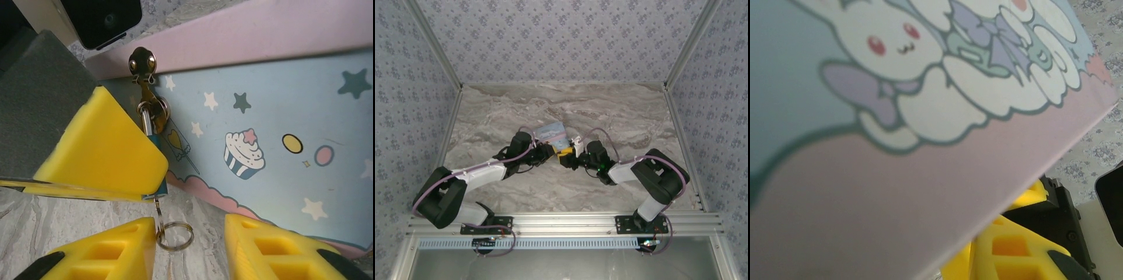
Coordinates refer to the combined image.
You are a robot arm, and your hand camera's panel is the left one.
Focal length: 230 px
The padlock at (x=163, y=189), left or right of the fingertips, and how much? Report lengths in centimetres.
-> left by 1.0 cm
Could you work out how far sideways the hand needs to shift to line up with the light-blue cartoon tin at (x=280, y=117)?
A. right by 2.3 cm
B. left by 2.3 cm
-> A
